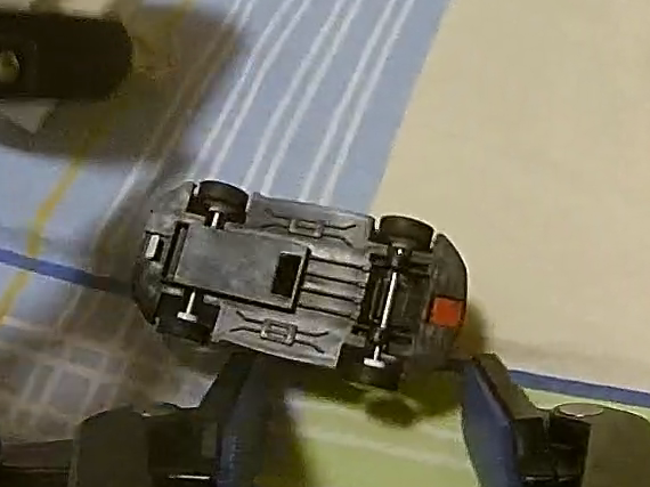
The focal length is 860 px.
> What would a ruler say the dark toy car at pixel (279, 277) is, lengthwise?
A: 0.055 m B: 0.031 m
A
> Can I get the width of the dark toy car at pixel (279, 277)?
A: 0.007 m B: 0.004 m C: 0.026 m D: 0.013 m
C
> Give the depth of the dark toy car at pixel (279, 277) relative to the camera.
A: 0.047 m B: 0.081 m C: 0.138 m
C
